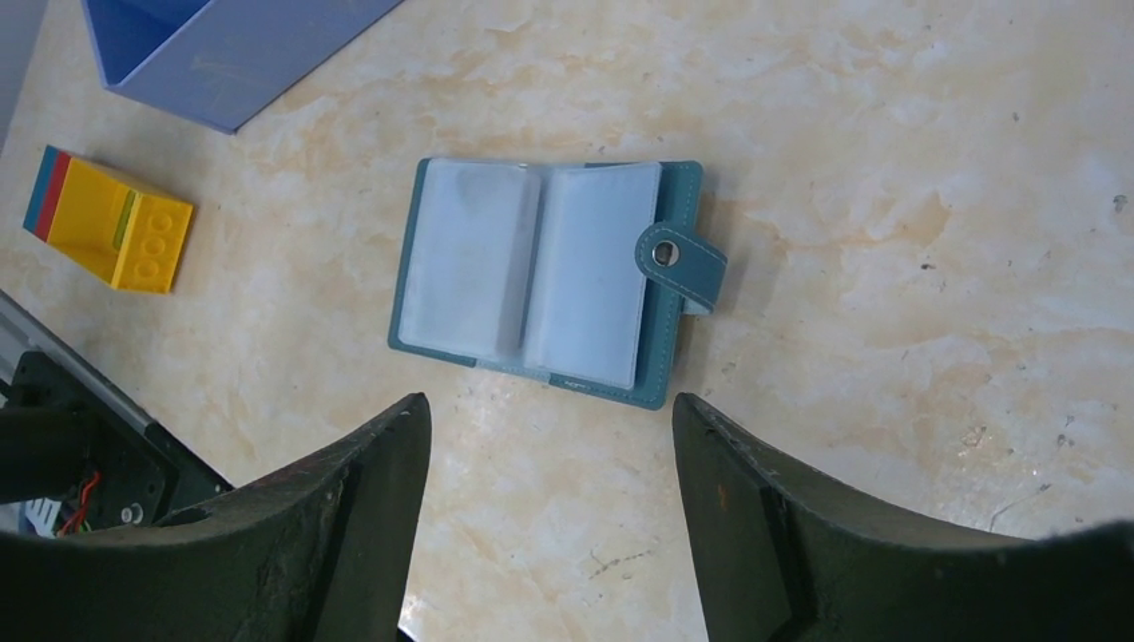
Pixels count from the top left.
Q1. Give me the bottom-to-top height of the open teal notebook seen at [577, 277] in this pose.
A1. It stands 4.7 cm high.

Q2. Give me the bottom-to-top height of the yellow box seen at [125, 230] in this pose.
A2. It's 3.7 cm tall.

